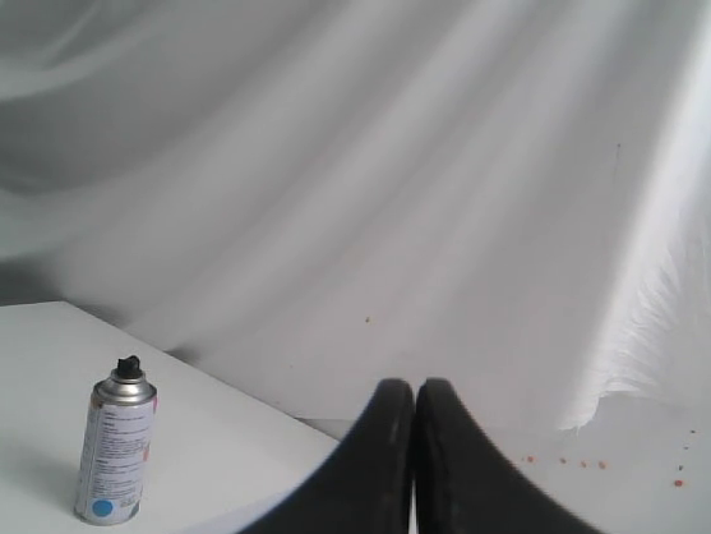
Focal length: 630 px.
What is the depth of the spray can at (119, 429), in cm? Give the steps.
True size ≈ 17.1 cm
Endpoints: (103, 525), (132, 355)
Size in pixels = √((132 - 103)² + (525 - 355)²) = 172 px
Depth = focal length × true size / size in pixels = 630 × 17.1 / 172 = 62.6 cm
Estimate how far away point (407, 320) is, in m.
0.804
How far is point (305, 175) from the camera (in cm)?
86.0
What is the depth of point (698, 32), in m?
0.589
